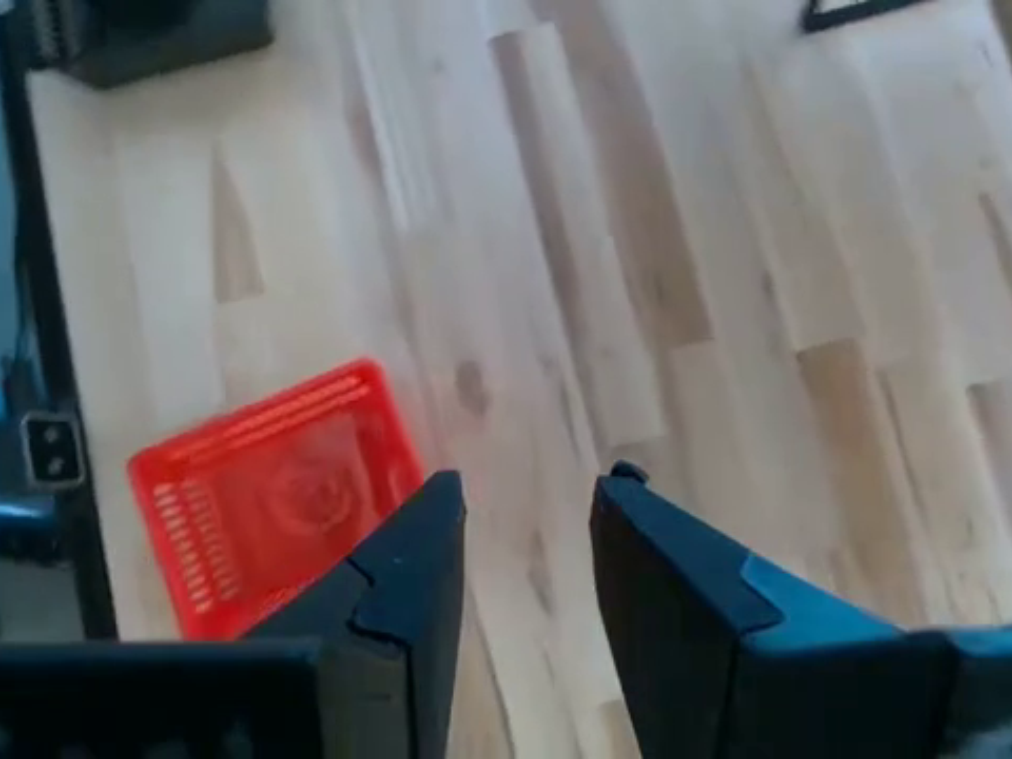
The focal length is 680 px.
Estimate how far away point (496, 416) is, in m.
0.422
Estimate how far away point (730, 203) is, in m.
0.428
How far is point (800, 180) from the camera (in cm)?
42.8
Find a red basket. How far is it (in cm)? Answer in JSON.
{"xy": [273, 485], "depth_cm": 42.4}
